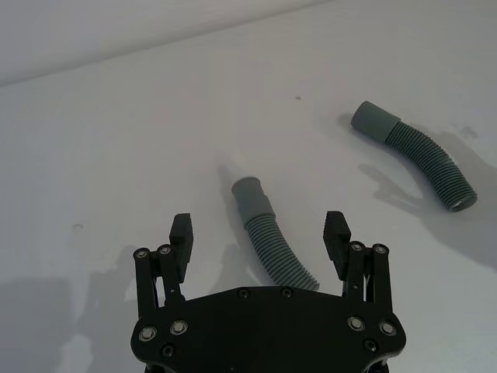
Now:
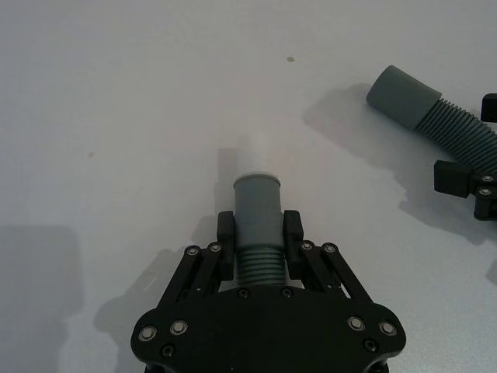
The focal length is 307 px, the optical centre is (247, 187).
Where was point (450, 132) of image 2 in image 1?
[406, 143]
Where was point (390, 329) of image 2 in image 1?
on the gripper
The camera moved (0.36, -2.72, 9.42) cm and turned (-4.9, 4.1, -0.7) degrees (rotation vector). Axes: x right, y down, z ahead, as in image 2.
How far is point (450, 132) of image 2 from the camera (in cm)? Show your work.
In image 1: (406, 143)
Lens distortion: small
Without the rotation = (406, 143) rotated by (4.9, -4.1, 0.7) degrees = (382, 120)
Parallax in x = 382 − 450 = -68 px
Pixels from centre = 382 − 247 = 135 px
Depth = (focal length × move right − pixels from centre × move ahead) / parallax = (307 × 0.36 − 135 × 9.42) / (-68) = (110.52 − 1271.7) / (-68) = -1161.18 / (-68) = 17.1 cm
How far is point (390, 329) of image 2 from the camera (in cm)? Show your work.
In image 1: it moves with the camera, so can't triangulate
Estimated depth ≈ 9.3 cm
